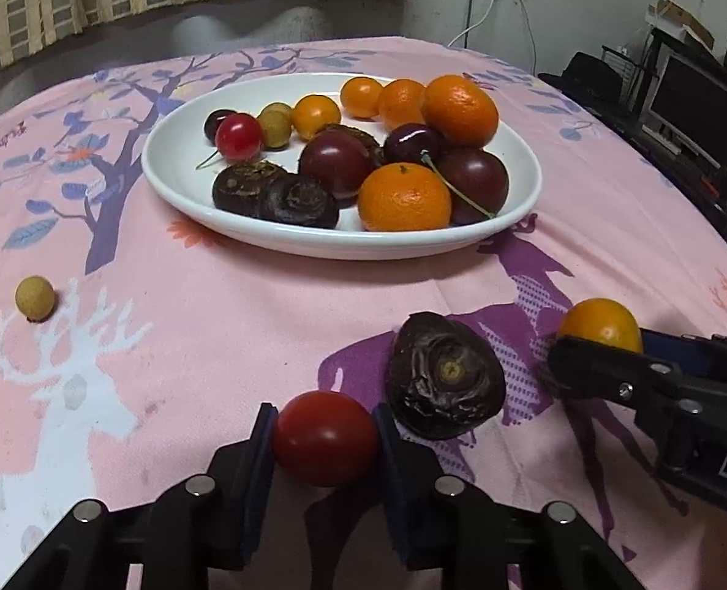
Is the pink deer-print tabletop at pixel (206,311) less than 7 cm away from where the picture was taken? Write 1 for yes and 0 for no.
0
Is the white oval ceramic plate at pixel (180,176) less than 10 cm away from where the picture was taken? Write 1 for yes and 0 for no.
0
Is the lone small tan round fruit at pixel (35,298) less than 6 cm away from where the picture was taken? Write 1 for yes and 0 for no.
0
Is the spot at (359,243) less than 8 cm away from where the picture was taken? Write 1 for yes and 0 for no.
0
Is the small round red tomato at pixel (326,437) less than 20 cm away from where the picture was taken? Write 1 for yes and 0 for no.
1
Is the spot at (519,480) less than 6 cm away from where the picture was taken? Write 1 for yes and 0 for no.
0
